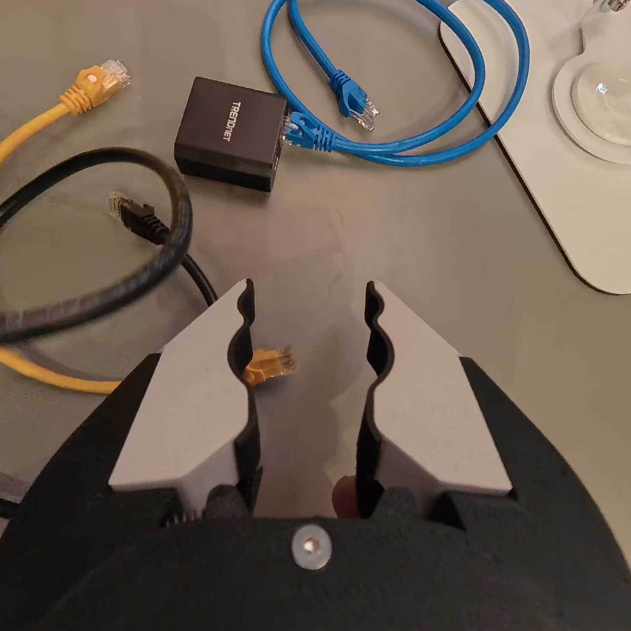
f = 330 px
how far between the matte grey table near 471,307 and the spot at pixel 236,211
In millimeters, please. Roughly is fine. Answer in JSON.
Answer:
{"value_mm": 144}
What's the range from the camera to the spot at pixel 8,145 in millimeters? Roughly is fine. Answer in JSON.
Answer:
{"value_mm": 168}
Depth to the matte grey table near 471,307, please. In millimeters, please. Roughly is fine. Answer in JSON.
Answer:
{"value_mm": 192}
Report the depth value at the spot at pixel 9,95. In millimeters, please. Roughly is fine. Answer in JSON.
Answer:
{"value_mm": 186}
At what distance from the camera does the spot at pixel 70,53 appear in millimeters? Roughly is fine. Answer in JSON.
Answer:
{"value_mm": 197}
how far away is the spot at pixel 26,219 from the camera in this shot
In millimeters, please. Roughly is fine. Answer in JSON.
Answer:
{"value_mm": 173}
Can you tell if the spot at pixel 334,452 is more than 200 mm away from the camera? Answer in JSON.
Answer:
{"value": false}
